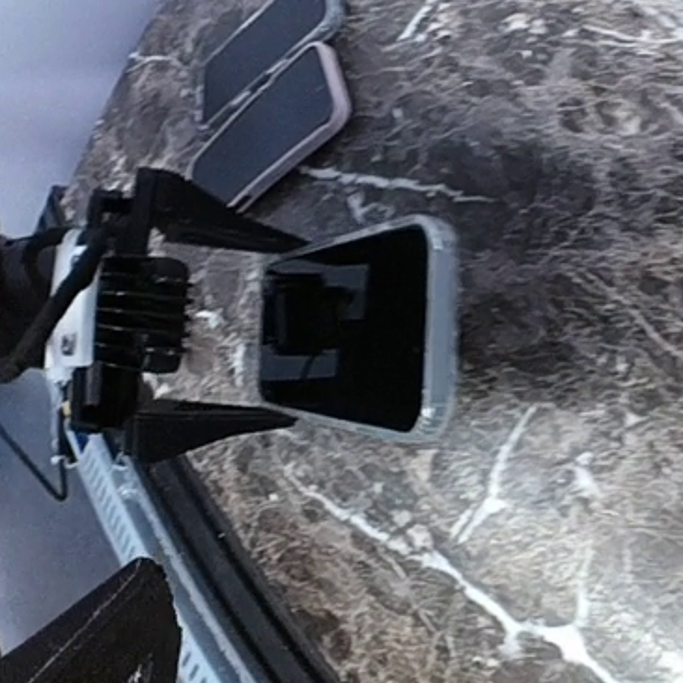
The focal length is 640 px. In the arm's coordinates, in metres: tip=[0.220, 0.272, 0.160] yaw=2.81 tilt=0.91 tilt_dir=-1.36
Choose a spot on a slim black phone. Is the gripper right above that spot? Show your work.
Slim black phone: at (305, 15)
Spot straight below the gripper: (671, 519)
Error right in the picture: about -0.205 m
Error up in the picture: about 0.315 m
Picture right, in the arm's axes = (cos(yaw), sin(yaw)) = (cos(2.81), sin(2.81)) = (-0.946, 0.326)
Picture up, in the arm's axes = (-sin(yaw), cos(yaw)) = (-0.326, -0.946)
Move = error right * picture right + error up * picture up = -0.205 * (-0.946, 0.326) + 0.315 * (-0.326, -0.946) = (0.091, -0.365) m
New position = tip + move = (0.220, 0.272) + (0.091, -0.365) = (0.311, -0.093) m
Distance to move = sqrt(0.091^2 + (-0.365)^2) = 0.376 m
Lined up (within 0.02 m)? 0.376 >= 0.02, so no
